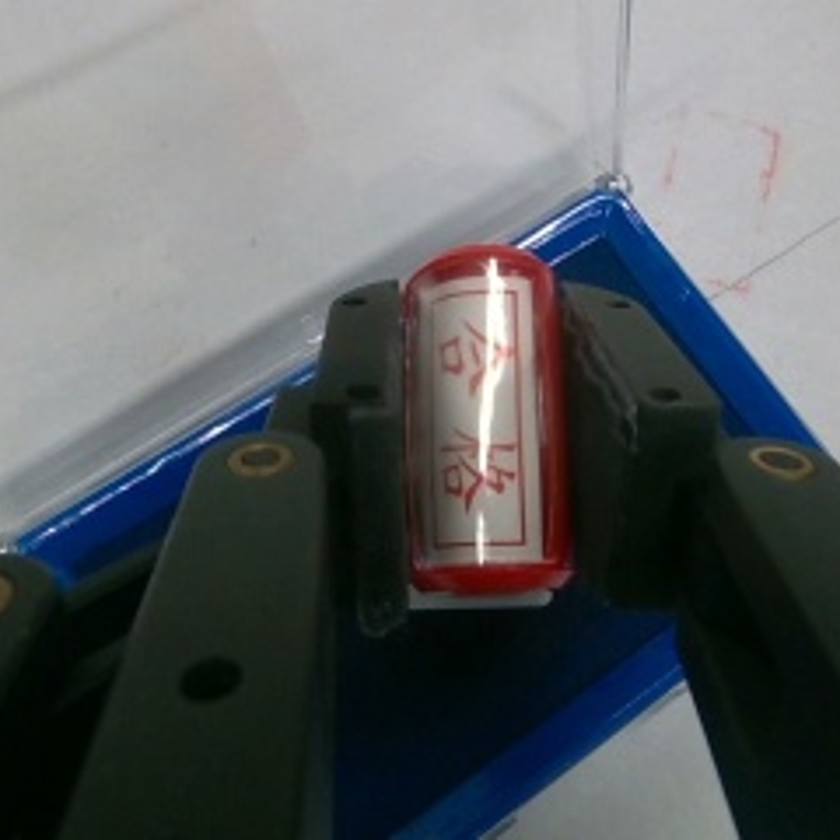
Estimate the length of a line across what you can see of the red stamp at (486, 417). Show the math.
Real size ≈ 4.7 cm
Edge pixels: (486, 246), (486, 596)
Size in pixels = 596 - 246 = 350 px
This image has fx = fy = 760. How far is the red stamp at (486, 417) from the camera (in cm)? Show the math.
Depth = focal length · real size / size in pixels = 760 · 4.7 / 350 = 10.2 cm
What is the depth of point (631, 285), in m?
0.149
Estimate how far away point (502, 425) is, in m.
0.101
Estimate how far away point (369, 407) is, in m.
0.085
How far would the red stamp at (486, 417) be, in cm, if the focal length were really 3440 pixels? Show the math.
Depth = focal length · real size / size in pixels = 3440 · 4.7 / 350 = 46.2 cm
